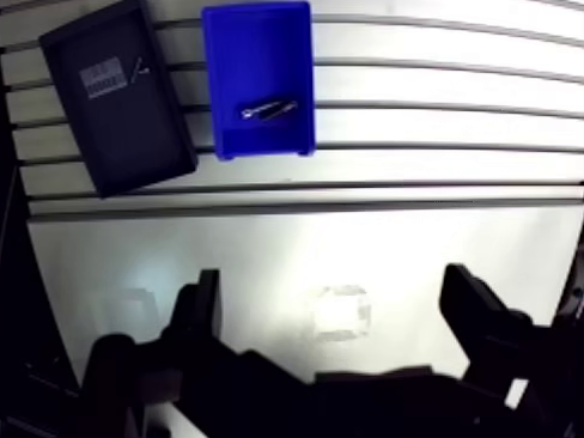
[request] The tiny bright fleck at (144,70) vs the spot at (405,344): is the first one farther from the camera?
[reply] No.
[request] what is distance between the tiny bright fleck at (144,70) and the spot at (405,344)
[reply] 52.1 cm.
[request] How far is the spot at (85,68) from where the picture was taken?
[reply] 46.8 cm.
